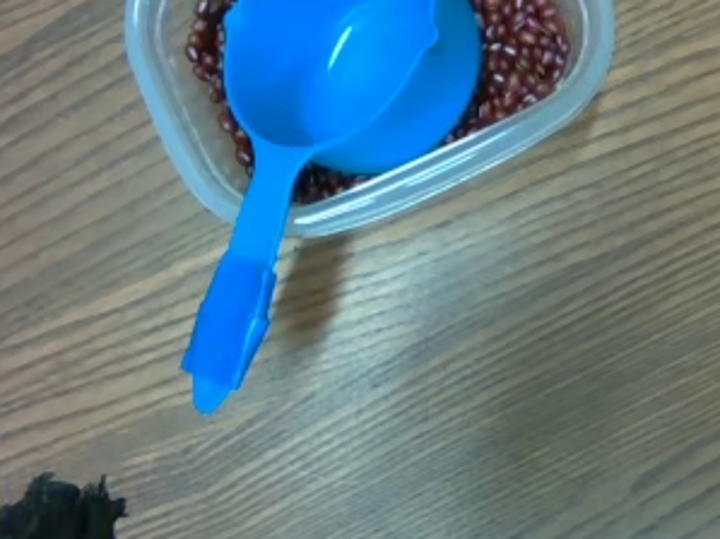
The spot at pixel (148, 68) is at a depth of 27 cm.
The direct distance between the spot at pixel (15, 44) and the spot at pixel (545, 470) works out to 29 cm.
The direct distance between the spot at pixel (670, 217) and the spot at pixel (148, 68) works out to 21 cm.
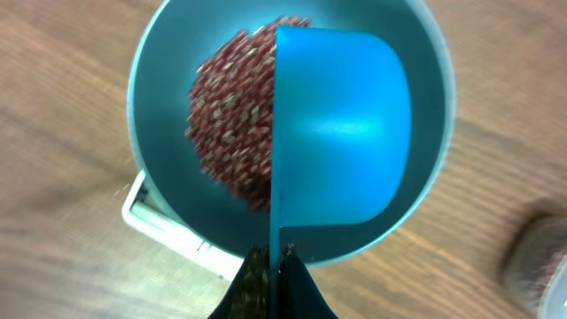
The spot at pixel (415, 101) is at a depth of 17 cm.
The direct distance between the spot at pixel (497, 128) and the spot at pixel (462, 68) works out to 6 cm.
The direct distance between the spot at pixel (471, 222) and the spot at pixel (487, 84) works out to 12 cm.
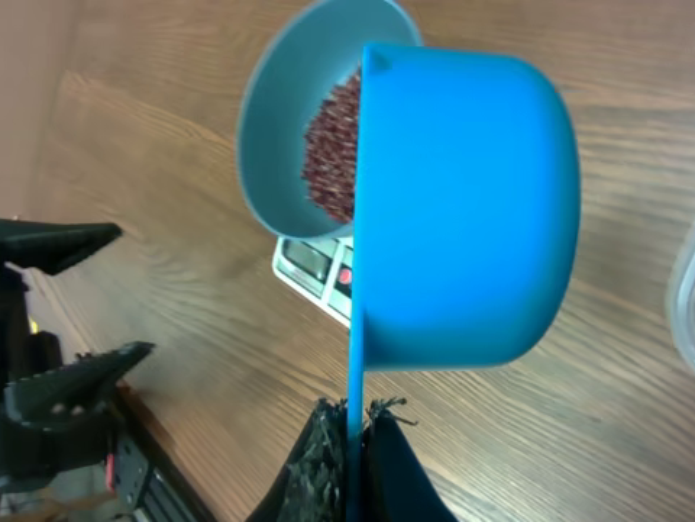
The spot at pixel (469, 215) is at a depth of 9 cm.
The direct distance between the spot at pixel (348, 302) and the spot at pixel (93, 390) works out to 19 cm.
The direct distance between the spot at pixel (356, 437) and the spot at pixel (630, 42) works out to 32 cm.
